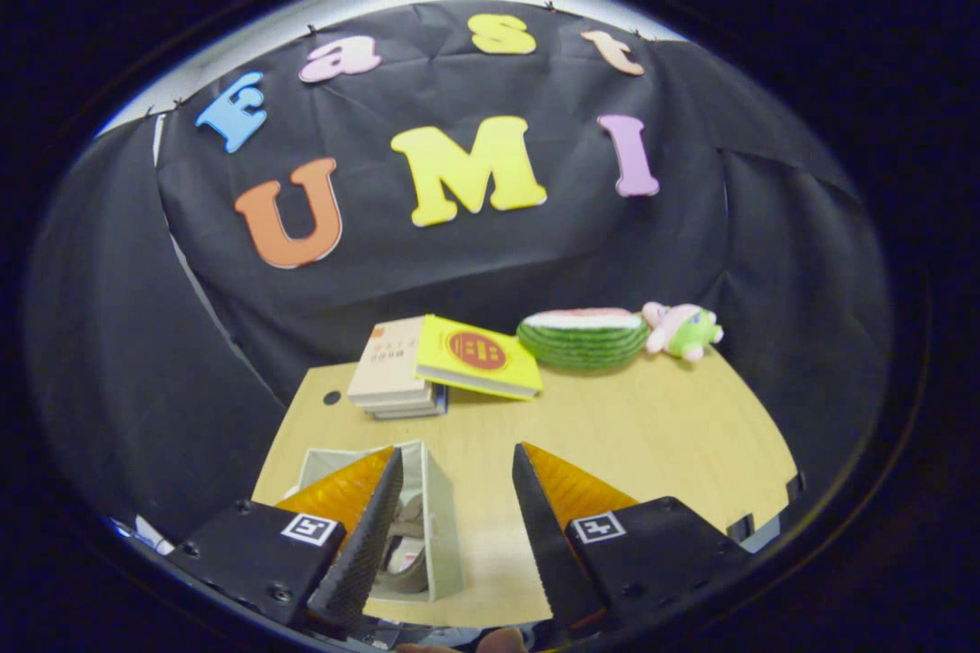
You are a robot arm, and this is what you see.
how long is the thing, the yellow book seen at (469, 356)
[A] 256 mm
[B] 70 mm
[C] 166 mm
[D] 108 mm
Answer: [A]
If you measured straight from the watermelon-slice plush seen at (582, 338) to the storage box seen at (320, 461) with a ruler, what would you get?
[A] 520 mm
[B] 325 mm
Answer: [A]
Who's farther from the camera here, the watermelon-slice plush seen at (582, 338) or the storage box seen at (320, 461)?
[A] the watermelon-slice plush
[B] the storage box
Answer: [A]
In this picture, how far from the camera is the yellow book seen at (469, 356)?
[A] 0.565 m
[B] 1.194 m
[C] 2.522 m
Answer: [A]
